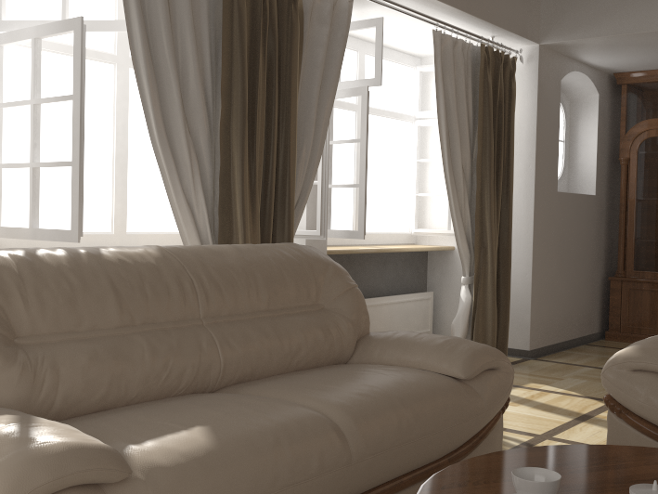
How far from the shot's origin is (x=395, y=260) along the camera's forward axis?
6217mm

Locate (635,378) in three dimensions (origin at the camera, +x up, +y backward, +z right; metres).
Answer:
(-0.49, -3.05, 1.14)

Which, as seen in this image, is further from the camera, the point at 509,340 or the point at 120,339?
the point at 509,340

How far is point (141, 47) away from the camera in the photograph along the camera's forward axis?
338cm

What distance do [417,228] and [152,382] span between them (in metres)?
4.34

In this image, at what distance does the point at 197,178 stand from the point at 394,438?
167cm

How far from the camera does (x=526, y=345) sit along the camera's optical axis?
6050 millimetres

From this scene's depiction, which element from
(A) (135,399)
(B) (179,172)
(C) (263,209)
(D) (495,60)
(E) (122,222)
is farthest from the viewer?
(D) (495,60)

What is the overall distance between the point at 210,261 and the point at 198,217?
889 millimetres

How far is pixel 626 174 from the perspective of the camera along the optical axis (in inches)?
275

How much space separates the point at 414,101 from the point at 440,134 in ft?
4.26

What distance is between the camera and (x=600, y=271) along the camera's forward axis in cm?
711

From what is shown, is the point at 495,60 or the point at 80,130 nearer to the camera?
the point at 80,130

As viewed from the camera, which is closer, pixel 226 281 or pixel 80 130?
pixel 226 281

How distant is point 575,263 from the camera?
666 centimetres

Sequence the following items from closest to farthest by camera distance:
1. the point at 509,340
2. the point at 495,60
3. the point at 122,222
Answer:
the point at 122,222 → the point at 495,60 → the point at 509,340

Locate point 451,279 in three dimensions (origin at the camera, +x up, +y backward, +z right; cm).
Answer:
(-25, -644, 96)

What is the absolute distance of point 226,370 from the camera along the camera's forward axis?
8.67ft

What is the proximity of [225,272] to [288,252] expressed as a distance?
43cm

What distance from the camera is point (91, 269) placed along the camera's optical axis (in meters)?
2.44

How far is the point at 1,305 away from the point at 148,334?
0.45m

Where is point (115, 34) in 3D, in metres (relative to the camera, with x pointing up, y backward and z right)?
(1.10, -4.30, -1.11)

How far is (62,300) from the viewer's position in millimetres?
2298
